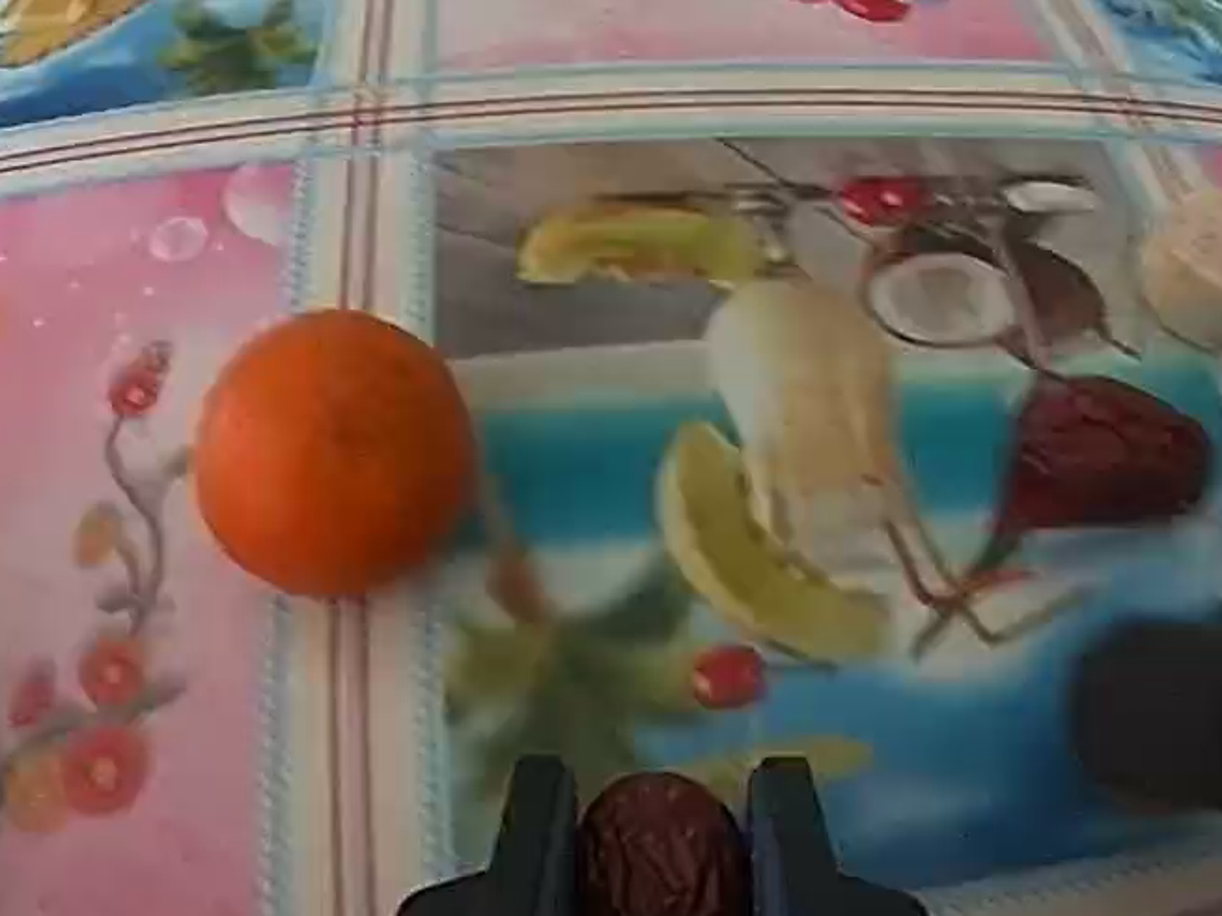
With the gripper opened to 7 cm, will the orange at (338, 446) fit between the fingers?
Yep.
